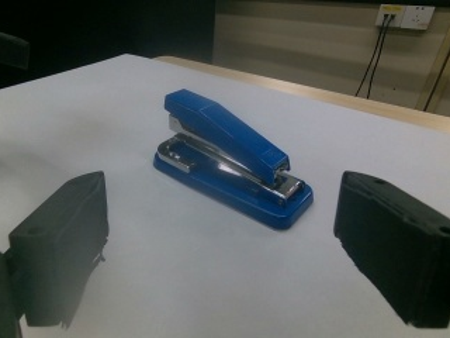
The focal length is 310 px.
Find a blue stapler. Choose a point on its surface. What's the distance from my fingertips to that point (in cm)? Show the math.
Where the fingertips would meet: pixel (217, 186), depth ≈ 11.2 cm
Blue stapler: pixel (217, 157), depth ≈ 23.7 cm
Ahead = object depth - fingertip depth = 23.7 - 11.2 = 12.5 cm
Right of the fingertips ≈ 0.9 cm
Down from the fingertips ≈ -1.5 cm
Straight-line distance = sqrt(ahead^2 + right^2 + down^2) = sqrt(12.5^2 + 0.9^2 + (-1.5)^2) = 12.6 cm
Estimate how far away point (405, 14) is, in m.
1.111
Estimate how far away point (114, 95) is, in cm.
42.0
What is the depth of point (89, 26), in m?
0.844
